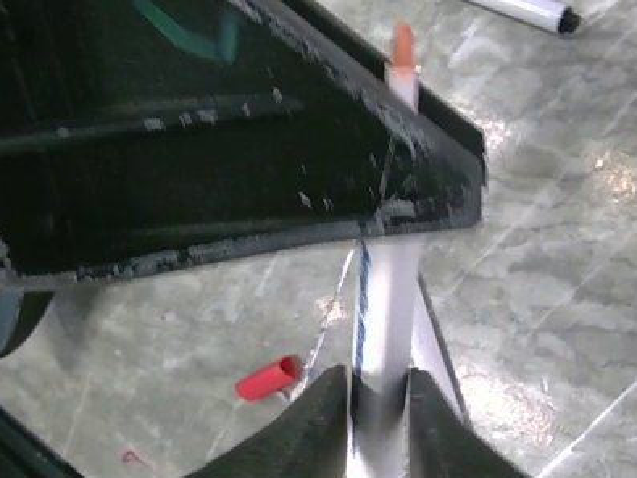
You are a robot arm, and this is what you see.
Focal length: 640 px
Operator: Is the red cap @ <279, 373> located at the right of the gripper, in this picture?
Robot: no
Operator: The white pen @ <549, 15> — how far ahead of the fingertips along the approach axis?
Robot: The approach-axis offset between the TCP and the white pen @ <549, 15> is 154 mm.
Operator: What is the lateral distance, with direction, from the gripper tips to the white pen @ <549, 15>?
Robot: Laterally, the white pen @ <549, 15> lies away from the gripper tips by 61 mm to the right.
Operator: How far forward, along the gripper's axis, is the red cap @ <279, 373> from the tips of the jaws?
Robot: Counting only the direction the gripper points, the red cap @ <279, 373> is ahead of the jaw tips by 83 mm.
